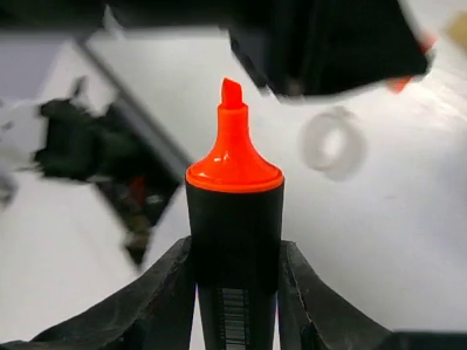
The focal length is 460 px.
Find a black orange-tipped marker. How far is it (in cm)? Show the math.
Location: (235, 189)
Edge pixels: (191, 222), (281, 222)
Size in the image = 281 - 191 = 90 px
Physical size ~ 2.6 cm
Depth = focal length * physical size / size in the image = 460 * 2.6 / 90 = 13.3 cm
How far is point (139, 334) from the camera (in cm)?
7.4
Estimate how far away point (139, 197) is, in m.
0.572
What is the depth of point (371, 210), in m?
0.383
